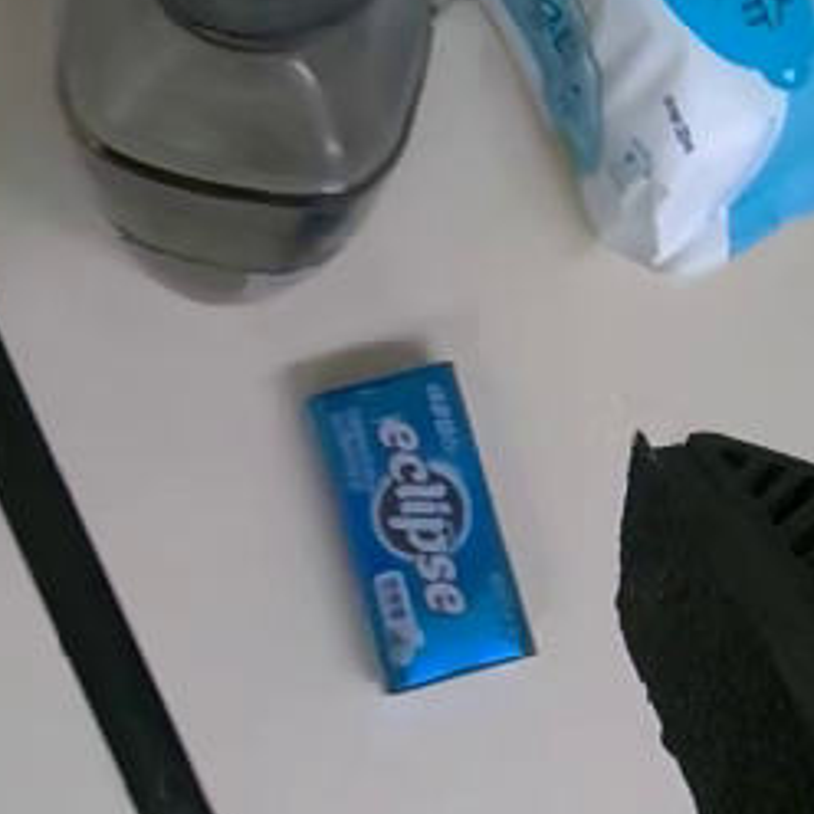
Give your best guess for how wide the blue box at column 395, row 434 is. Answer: 1.5 inches.
